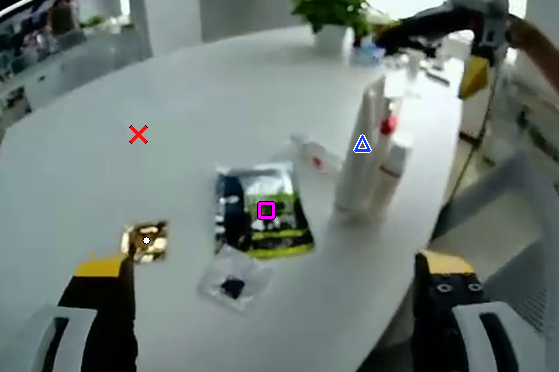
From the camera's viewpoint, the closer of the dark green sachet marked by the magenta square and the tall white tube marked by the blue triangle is the tall white tube.
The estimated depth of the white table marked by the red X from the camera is 47 centimeters.
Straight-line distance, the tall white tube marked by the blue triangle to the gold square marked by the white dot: 28 centimeters.
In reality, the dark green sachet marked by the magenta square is 12 centimeters wide.
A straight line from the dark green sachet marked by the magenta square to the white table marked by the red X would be 33 centimeters long.
